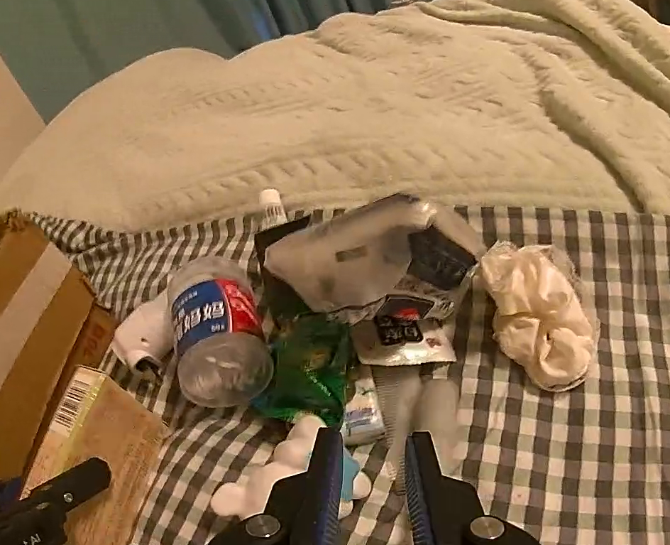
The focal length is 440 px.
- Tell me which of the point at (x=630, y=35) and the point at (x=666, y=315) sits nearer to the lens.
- The point at (x=666, y=315)
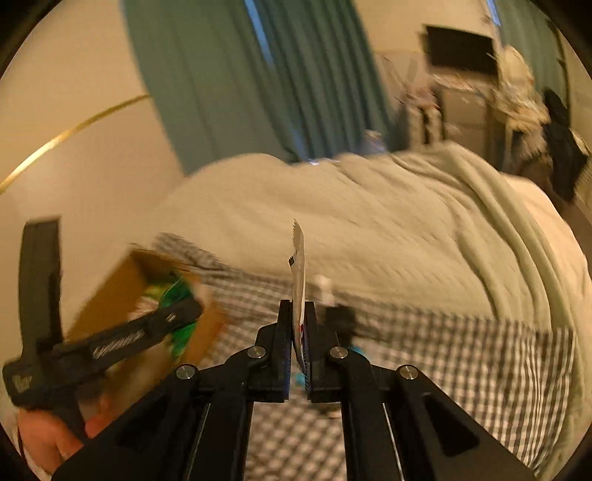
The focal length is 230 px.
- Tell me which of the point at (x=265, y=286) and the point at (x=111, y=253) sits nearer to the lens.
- The point at (x=265, y=286)
